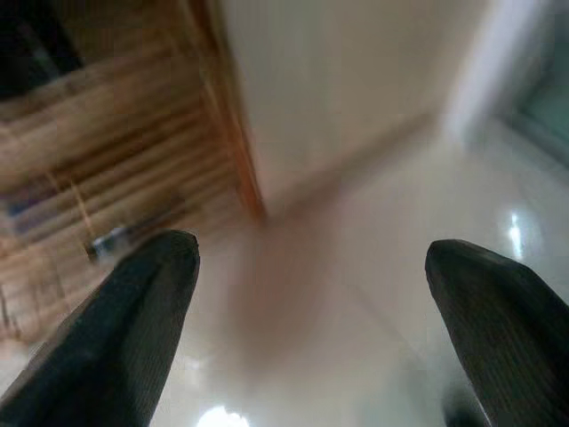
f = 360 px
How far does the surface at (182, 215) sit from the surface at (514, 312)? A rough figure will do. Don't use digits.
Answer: seventy-nine centimetres
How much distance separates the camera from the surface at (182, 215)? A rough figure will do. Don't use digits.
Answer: eighty centimetres
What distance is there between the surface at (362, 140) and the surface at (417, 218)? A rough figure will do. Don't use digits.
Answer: twenty-three centimetres
